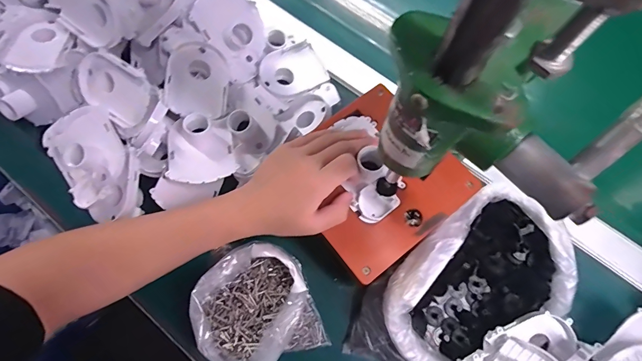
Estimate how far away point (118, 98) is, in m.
0.401
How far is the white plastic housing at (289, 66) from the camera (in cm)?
46.0
